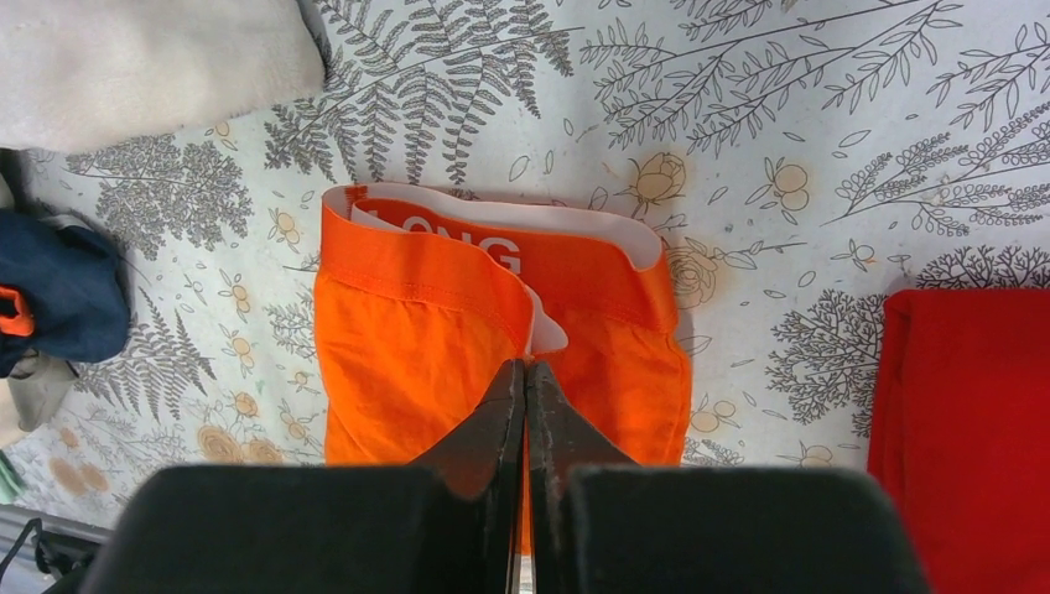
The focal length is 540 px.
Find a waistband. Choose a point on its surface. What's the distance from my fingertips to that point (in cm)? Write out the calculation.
Where the fingertips would meet: pixel (527, 369), depth ≈ 14.9 cm
Waistband: pixel (585, 254), depth ≈ 20.6 cm
Ahead = object depth - fingertip depth = 20.6 - 14.9 = 5.7 cm
Right of the fingertips ≈ 2.2 cm
Down from the fingertips ≈ -3.7 cm
Distance = √(ahead² + right² + down²) = √(5.7² + 2.2² + (-3.7)²) = 7.1 cm
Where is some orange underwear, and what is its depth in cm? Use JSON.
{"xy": [399, 279], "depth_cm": 20.8}
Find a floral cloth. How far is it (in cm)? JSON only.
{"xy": [815, 135], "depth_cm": 17.7}
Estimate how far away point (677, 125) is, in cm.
18.9
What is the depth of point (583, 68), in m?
0.192
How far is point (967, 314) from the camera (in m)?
0.165
